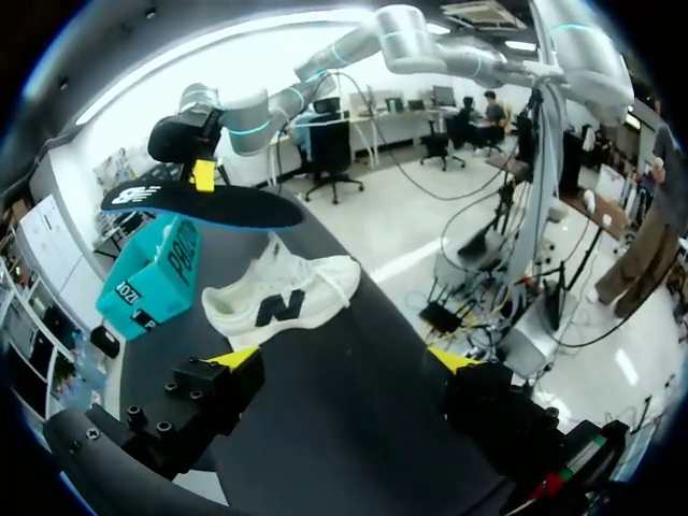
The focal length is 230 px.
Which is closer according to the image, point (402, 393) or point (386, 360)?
point (402, 393)

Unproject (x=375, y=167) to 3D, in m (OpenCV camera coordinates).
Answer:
(0.449, -1.389, 3.034)

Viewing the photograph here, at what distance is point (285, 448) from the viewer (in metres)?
0.23

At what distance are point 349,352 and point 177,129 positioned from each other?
16.65 inches

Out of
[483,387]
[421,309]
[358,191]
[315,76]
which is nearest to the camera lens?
[483,387]

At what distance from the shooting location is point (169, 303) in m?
0.43

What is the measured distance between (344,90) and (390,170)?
1.46 m

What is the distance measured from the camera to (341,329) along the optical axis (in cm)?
37.4

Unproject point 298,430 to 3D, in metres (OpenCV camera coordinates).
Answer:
(-0.065, 0.235, 0.252)

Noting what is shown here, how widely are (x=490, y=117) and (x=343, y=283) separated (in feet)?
12.98

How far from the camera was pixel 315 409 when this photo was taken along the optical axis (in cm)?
27.7

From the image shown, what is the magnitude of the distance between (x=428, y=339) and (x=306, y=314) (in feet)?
2.63

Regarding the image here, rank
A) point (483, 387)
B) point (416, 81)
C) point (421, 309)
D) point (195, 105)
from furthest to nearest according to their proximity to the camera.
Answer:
point (416, 81), point (421, 309), point (195, 105), point (483, 387)

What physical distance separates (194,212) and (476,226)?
2046 millimetres

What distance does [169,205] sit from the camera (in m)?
0.17

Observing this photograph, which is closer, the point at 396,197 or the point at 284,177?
the point at 396,197

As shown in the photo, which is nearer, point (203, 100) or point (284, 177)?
point (203, 100)

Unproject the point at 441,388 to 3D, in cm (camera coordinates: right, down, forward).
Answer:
(4.2, 5.4, 8.2)

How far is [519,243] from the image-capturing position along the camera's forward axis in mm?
672

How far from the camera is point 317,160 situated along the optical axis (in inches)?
84.74

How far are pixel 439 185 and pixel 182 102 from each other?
261.3 cm

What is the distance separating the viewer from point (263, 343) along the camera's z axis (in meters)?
0.37

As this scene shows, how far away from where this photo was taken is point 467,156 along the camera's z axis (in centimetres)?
305.1
